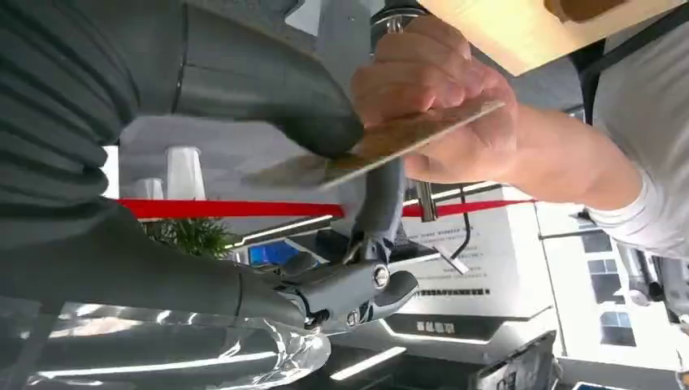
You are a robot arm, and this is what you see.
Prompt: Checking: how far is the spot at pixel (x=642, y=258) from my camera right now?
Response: 167.1 cm.

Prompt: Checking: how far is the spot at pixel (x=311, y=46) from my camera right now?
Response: 174.4 cm.

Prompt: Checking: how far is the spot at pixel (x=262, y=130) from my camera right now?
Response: 275.9 cm.

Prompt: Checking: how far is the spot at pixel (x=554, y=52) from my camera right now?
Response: 49.5 cm.

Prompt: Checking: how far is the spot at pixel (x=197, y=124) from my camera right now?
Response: 249.0 cm.

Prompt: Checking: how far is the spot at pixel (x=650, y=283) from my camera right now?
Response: 165.1 cm.

